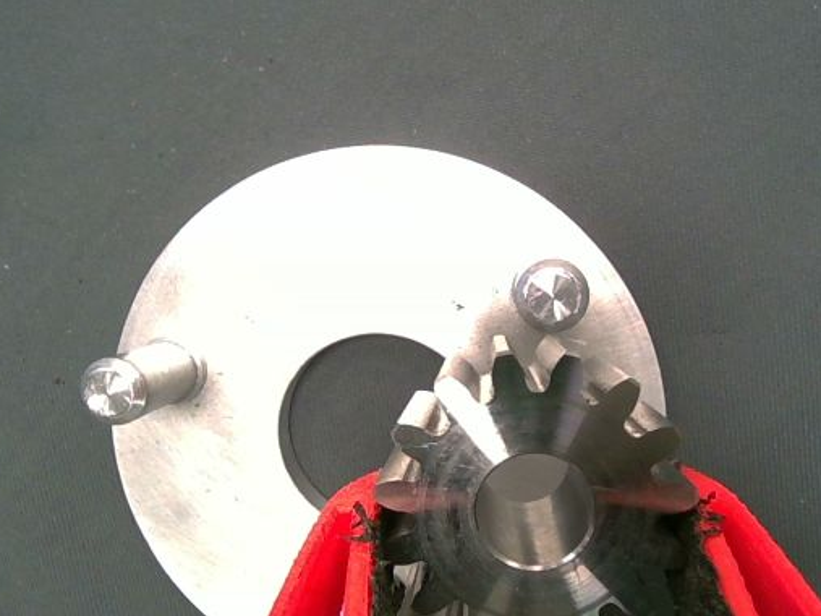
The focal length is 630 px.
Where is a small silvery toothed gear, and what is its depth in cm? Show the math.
Position in the image: (496, 461)
Endpoints: (389, 461), (675, 544)
Size in pixels = √((675 - 389)² + (544 - 461)²) = 298 px
Physical size ≈ 3.9 cm
Distance = focal length × physical size / size in pixels = 630 × 3.9 / 298 = 8.2 cm
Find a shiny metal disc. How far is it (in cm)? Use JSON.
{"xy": [339, 243], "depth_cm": 14.5}
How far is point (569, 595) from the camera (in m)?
0.080
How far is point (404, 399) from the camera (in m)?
0.157
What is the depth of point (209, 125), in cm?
15.2
